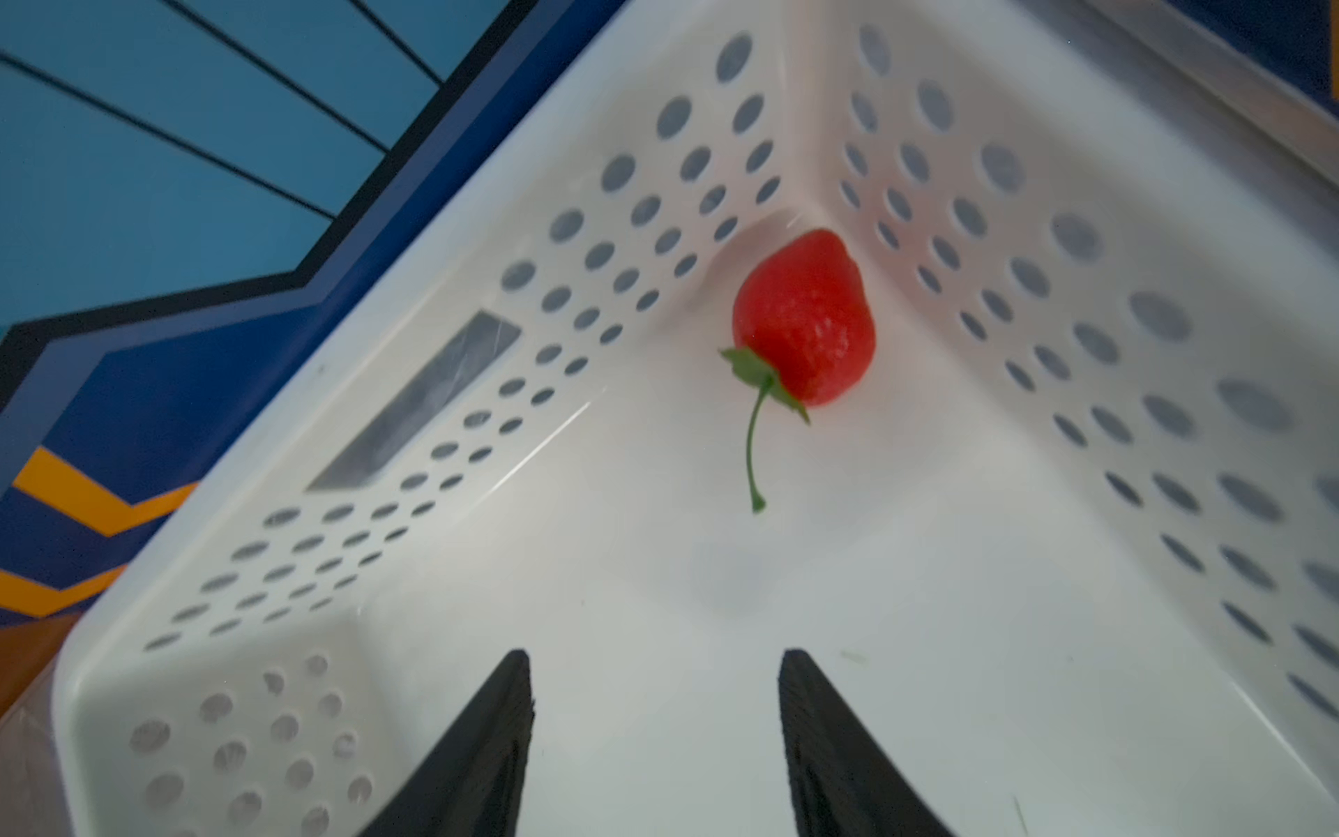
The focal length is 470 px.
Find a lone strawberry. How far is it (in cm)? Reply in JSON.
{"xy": [805, 319], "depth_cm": 11.9}
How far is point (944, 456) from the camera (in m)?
0.131
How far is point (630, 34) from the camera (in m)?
0.084
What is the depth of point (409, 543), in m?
0.176
